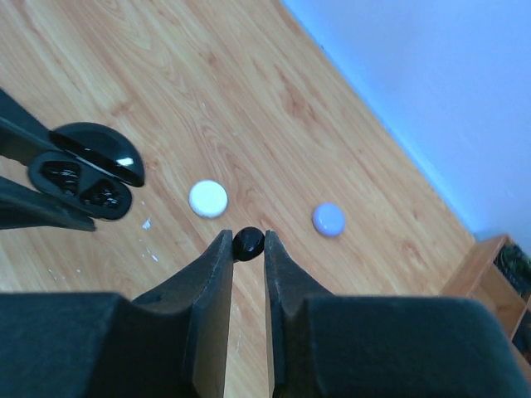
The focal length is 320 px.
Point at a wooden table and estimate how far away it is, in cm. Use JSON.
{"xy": [274, 109], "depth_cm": 54.3}
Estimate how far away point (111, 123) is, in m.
0.422
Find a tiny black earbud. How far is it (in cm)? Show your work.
Position in the image: (247, 240)
Endpoints: (248, 227), (248, 260)
Size in pixels = 260 - 227 = 33 px
True size ≈ 1.5 cm
Depth = focal length * true size / size in pixels = 320 * 1.5 / 33 = 14.5 cm
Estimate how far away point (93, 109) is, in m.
0.419
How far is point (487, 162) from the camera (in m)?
0.559
